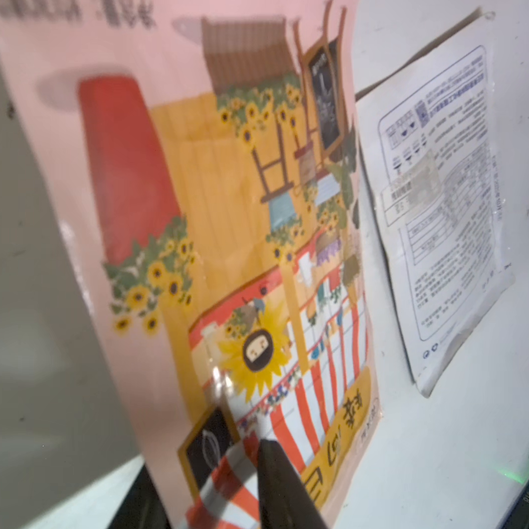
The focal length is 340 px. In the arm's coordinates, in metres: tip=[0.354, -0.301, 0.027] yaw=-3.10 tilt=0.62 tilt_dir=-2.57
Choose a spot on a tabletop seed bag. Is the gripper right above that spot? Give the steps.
Tabletop seed bag: pixel (180, 81)
Spot straight below the gripper: (219, 457)
Offset right in the picture ~ -0.014 m
Offset up in the picture ~ 0.088 m
Picture right, in the arm's axes = (cos(yaw), sin(yaw)) = (cos(-3.10), sin(-3.10)) = (-0.999, -0.042)
Picture up, in the arm's axes = (-sin(yaw), cos(yaw)) = (0.042, -0.999)
Move = offset right * picture right + offset up * picture up = -0.014 * (-0.999, -0.042) + 0.088 * (0.042, -0.999) = (0.018, -0.087) m
Target = tip + move = (0.354, -0.301) + (0.018, -0.087) = (0.372, -0.388) m
Distance to move = sqrt(0.018**2 + (-0.087)**2) = 0.089 m
Lined up (within 0.02 m)? 0.089 >= 0.02, so no
